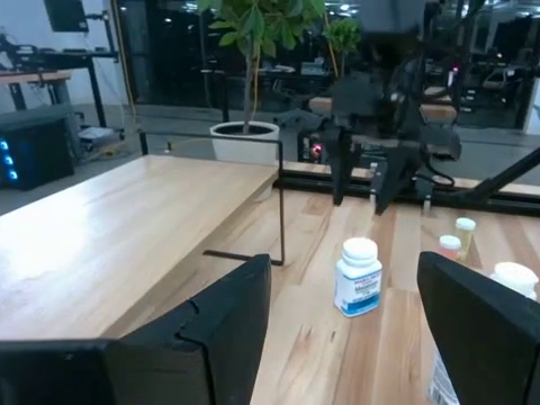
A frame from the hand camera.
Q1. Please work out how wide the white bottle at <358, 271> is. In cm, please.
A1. 5.3cm.

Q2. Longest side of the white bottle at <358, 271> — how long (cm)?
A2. 9.2cm.

